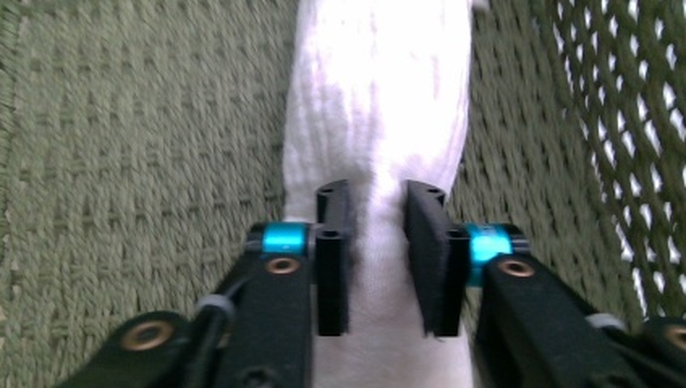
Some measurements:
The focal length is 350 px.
Which one's nearer, the towel at [381, 105] or the point at [34, 154]? Use a full sentence.
Answer: Depth-wise, of the towel at [381, 105] and the point at [34, 154], the nearer is the towel at [381, 105].
What's the distance to the point at [251, 104] from the camera position? Measure in centimeters. Use a full sentence.
Answer: Along the camera's viewing axis, the point at [251, 104] is 15.2 centimetres out.
camera distance: the point at [377, 123] less than the point at [12, 198]?
Answer: yes
how far away is the point at [507, 70] from the camera in this shot
Measure in centimeters. Use a full sentence.
Answer: Looking through the camera, the point at [507, 70] is about 16.3 centimetres away.
Please give distance of the point at [204, 97] from the towel at [381, 105]. Measure in centimeters. Use a full sentence.
Answer: The distance of the point at [204, 97] from the towel at [381, 105] is about 8.1 centimetres.
If I drew a straight line from the point at [507, 70] to the point at [75, 162], how long would it be? Measure in centimeters. Use a full sentence.
Answer: The distance from the point at [507, 70] to the point at [75, 162] is 19.3 centimetres.
